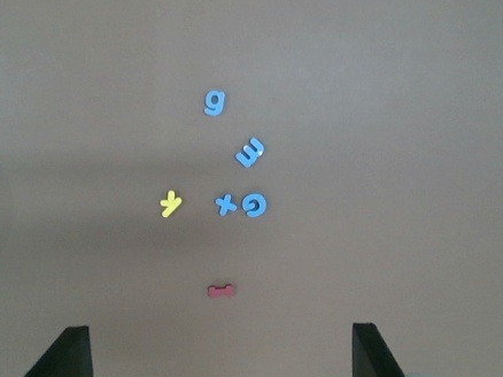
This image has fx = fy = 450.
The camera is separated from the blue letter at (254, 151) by 59.3 centimeters.
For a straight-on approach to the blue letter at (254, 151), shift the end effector 2.0 centimeters right and 3.6 centimeters up.
